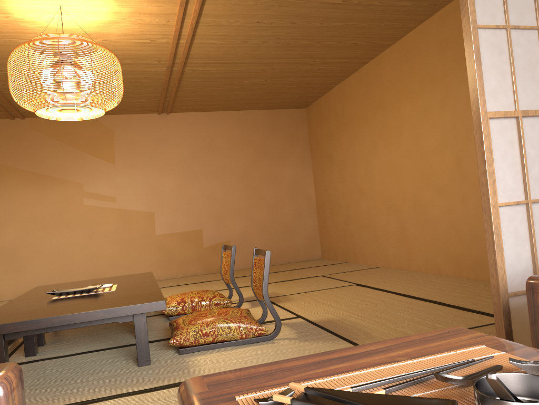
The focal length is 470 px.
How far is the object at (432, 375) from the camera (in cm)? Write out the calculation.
Edges: (378, 393), (491, 356)
Actual size ~ 15.9 cm
Size in the image = sqrt((491 - 378)**2 + (393 - 356)**2) = 119 px
Depth = focal length * actual size / size in the image = 470 * 15.9 / 119 = 62.8 cm
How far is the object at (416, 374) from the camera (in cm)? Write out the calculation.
Edges: (341, 390), (474, 361)
Actual size ~ 18.4 cm
Size in the image = sqrt((474 - 341)**2 + (390 - 361)**2) = 136 px
Depth = focal length * actual size / size in the image = 470 * 18.4 / 136 = 63.6 cm
